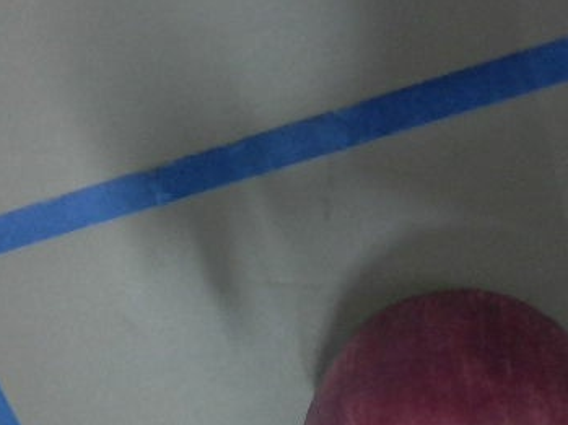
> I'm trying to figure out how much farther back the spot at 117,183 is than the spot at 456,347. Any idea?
3.0 cm
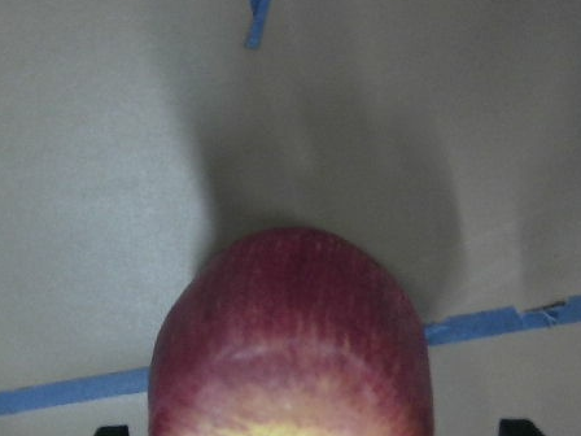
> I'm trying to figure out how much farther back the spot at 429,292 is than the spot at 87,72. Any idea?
2.5 cm
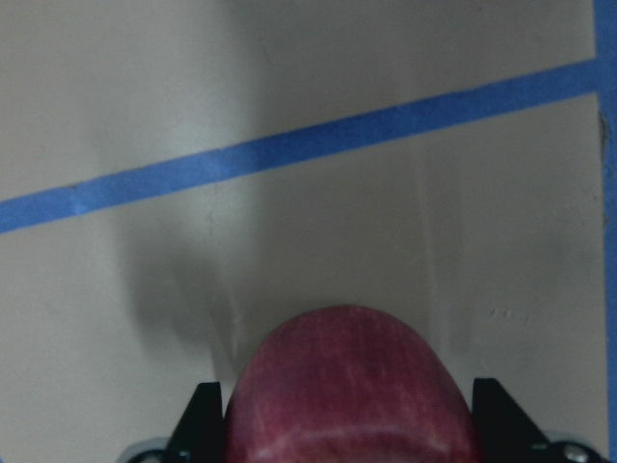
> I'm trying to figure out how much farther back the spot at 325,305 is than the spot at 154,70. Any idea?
2.5 cm
